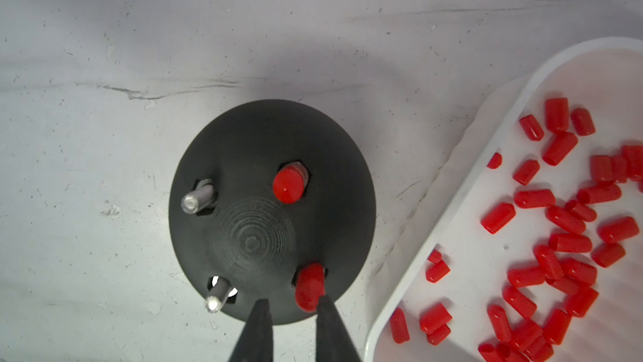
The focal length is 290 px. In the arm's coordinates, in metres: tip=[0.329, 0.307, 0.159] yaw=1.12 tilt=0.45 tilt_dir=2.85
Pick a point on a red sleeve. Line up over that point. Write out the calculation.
Red sleeve: pixel (309, 285)
Spot straight below the gripper: (294, 291)
Error right in the picture: about 0.005 m
Error up in the picture: about 0.003 m
Picture right, in the arm's axes = (cos(yaw), sin(yaw)) = (cos(1.12), sin(1.12)) = (0.436, 0.900)
Picture up, in the arm's axes = (-sin(yaw), cos(yaw)) = (-0.900, 0.436)
Move = error right * picture right + error up * picture up = 0.005 * (0.436, 0.900) + 0.003 * (-0.900, 0.436) = (-0.001, 0.006) m
Goal = tip + move = (0.329, 0.307) + (-0.001, 0.006) = (0.328, 0.313) m
Length of the move = sqrt((-0.001)^2 + 0.006^2) = 0.006 m
Lined up before moving (within 0.02 m)? 0.006 < 0.02, so yes
